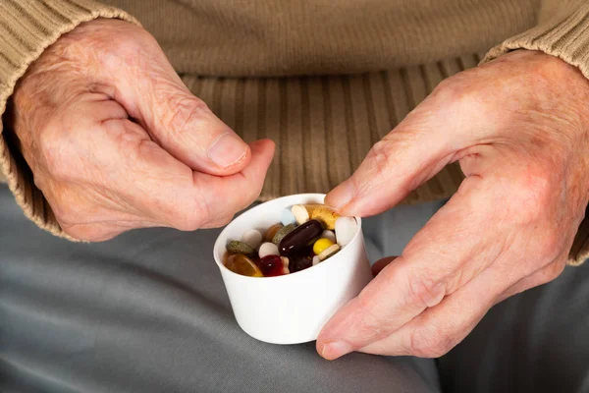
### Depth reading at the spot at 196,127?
~41 cm

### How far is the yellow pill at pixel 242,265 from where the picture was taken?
~42 cm

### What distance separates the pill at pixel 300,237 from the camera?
~43 cm

